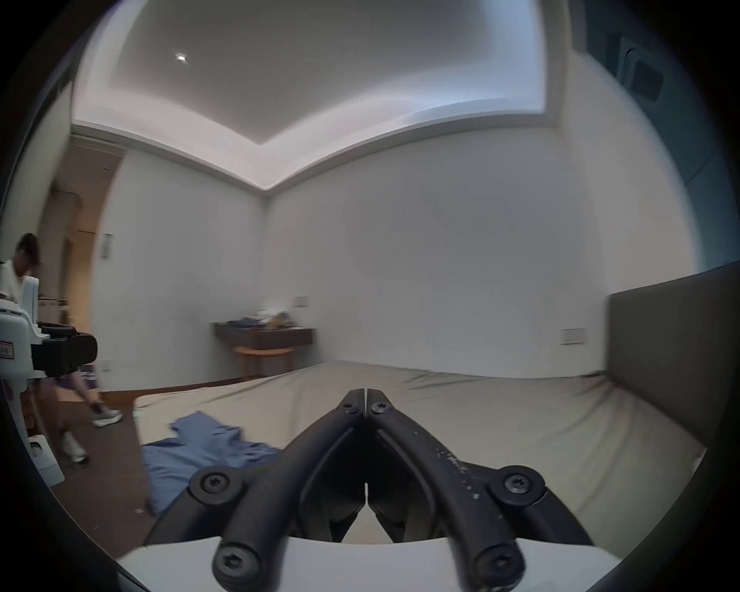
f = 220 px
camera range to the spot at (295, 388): 1036 millimeters
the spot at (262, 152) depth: 1993 millimeters
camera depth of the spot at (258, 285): 2395 millimeters
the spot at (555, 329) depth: 1007 millimeters
